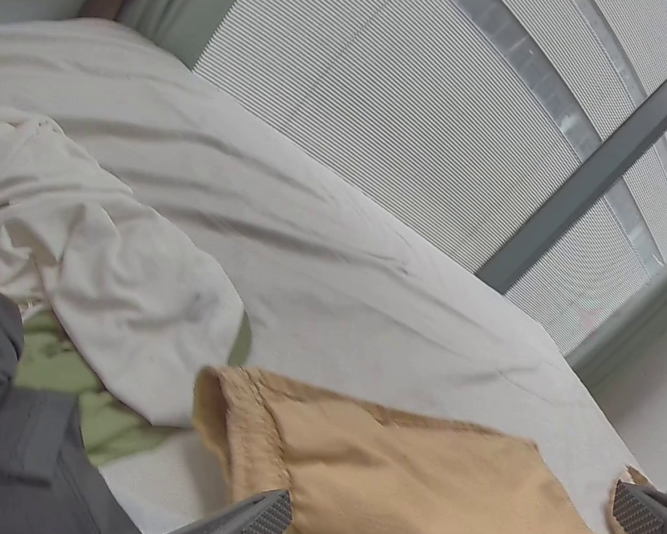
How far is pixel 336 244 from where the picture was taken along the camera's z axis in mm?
584

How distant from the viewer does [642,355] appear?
142.4cm

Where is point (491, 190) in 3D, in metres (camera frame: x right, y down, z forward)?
(0.599, -0.320, 1.255)

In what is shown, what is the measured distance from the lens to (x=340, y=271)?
51.1cm

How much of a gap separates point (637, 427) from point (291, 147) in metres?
2.146

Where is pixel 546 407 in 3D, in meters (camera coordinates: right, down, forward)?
(0.436, 0.294, 0.587)

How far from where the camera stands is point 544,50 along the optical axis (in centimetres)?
98.6

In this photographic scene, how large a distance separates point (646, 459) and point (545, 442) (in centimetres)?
161.0

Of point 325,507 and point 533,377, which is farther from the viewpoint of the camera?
point 533,377

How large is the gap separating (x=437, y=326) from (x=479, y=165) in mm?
877

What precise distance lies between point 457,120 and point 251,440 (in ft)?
4.000

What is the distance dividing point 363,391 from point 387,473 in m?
0.147

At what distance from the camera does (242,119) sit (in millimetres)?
851

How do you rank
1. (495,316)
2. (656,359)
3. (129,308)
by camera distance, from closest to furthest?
(129,308) → (495,316) → (656,359)

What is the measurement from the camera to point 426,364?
44.1cm

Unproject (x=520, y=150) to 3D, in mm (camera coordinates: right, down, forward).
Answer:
(683, -474, 1177)

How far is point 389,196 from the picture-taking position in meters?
1.245

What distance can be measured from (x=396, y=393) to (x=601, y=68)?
1.467m

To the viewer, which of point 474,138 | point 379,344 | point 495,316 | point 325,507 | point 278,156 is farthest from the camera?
point 474,138

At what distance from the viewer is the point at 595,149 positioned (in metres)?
1.159

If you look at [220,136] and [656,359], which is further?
[656,359]

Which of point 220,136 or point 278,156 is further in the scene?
point 278,156

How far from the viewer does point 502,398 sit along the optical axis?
1.634ft
